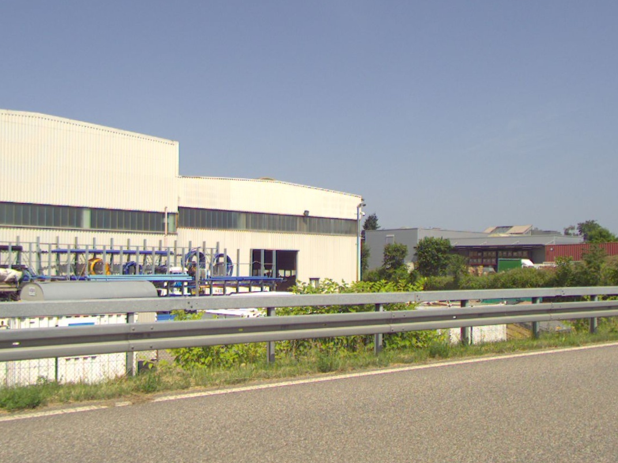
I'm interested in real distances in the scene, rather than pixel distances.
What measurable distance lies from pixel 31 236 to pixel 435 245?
122ft

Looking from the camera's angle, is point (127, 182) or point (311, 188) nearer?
point (127, 182)

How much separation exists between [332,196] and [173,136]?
55.3 feet

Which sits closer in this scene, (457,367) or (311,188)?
(457,367)

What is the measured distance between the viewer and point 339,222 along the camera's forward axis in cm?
5339

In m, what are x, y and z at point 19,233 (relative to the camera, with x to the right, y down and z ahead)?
(-18.32, 0.10, 33.92)

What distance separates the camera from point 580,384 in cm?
688

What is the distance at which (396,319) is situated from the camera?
8.63m

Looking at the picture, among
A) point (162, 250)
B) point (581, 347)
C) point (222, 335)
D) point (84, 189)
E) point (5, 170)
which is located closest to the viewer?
point (222, 335)

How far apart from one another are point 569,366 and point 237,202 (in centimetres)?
3886

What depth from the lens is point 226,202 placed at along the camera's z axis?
4472 cm

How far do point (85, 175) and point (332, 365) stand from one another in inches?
1339

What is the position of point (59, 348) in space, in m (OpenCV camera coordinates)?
(-2.59, 1.17, 5.56)

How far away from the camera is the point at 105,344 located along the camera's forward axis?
582 centimetres

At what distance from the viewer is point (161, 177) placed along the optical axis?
4093cm

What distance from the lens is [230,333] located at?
6826 millimetres

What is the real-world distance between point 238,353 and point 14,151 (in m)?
31.0

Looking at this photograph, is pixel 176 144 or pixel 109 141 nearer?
pixel 109 141

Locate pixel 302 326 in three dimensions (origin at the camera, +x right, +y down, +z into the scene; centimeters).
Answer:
(-10, 120, 753)

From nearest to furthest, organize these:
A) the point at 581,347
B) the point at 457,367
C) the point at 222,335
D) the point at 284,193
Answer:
1. the point at 222,335
2. the point at 457,367
3. the point at 581,347
4. the point at 284,193

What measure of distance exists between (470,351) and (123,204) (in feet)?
112

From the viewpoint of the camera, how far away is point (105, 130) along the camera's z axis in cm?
3811

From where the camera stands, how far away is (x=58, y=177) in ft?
117
